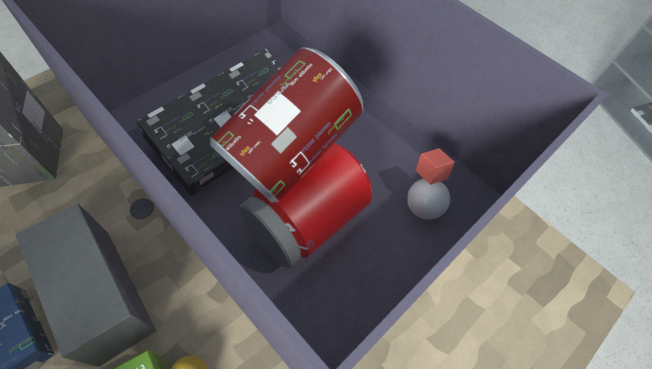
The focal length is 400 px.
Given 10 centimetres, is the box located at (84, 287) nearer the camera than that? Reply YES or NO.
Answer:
NO
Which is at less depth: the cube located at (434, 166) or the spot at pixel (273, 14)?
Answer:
the cube located at (434, 166)
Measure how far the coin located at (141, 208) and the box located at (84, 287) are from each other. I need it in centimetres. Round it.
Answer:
approximately 12 centimetres
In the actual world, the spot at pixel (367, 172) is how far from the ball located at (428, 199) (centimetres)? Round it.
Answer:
approximately 9 centimetres
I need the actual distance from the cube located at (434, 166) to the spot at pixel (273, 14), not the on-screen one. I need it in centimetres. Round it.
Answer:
approximately 33 centimetres
